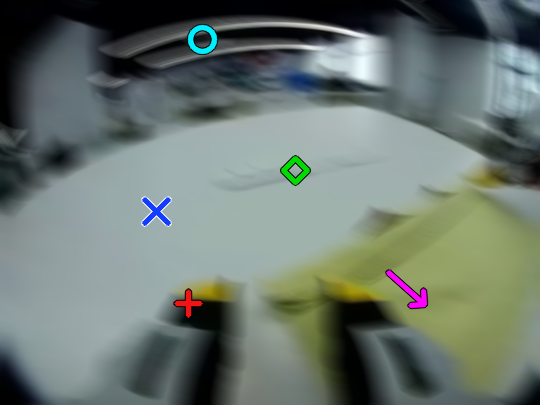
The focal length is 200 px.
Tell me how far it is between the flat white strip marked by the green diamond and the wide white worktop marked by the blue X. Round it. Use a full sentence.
The distance of the flat white strip marked by the green diamond from the wide white worktop marked by the blue X is about 21 centimetres.
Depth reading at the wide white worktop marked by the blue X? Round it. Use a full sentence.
The range from the camera to the wide white worktop marked by the blue X is 25 centimetres.
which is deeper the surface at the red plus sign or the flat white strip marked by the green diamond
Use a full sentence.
Given the surface at the red plus sign and the flat white strip marked by the green diamond, the farther one from the lens is the flat white strip marked by the green diamond.
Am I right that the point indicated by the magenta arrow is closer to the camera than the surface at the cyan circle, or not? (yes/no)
Yes
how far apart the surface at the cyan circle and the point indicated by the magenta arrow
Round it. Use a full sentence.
Going straight from the surface at the cyan circle to the point indicated by the magenta arrow covers 653 centimetres.
